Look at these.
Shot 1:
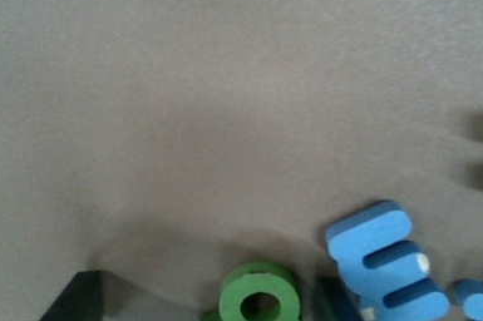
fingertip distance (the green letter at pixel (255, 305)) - 1.0 in.
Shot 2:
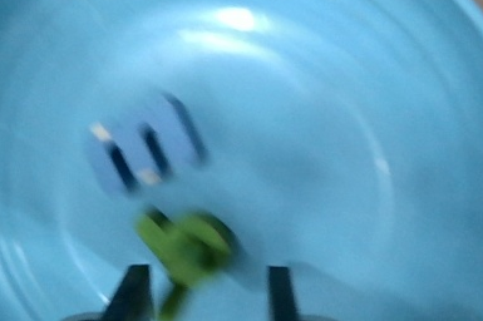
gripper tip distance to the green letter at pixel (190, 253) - 0.8 in.
